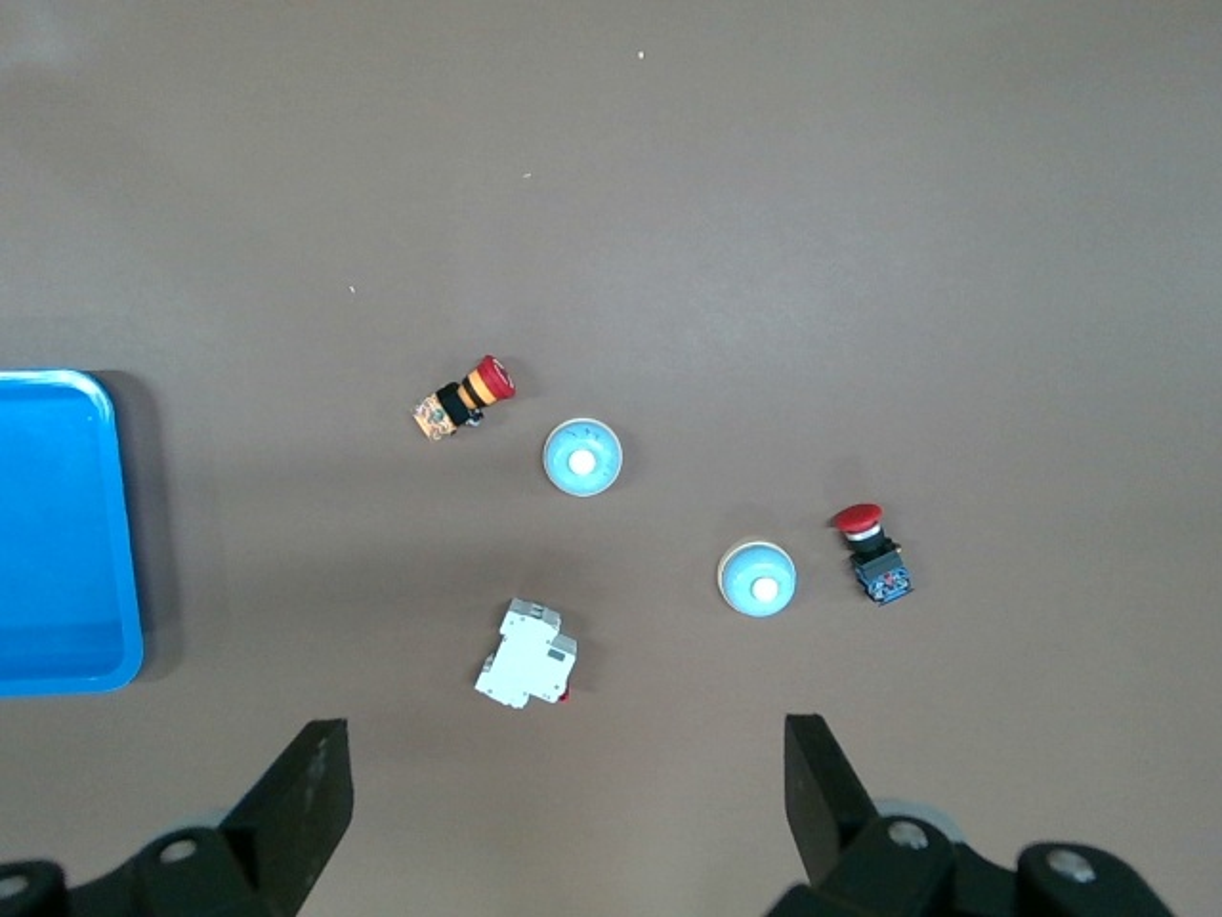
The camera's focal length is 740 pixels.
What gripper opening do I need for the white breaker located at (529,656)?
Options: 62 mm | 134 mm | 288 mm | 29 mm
62 mm
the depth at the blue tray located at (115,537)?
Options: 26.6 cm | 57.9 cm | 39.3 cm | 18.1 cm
57.9 cm
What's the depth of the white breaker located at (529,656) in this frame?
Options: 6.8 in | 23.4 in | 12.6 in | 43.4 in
23.4 in
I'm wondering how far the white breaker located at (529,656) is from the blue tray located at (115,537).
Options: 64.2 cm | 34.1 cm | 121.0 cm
34.1 cm
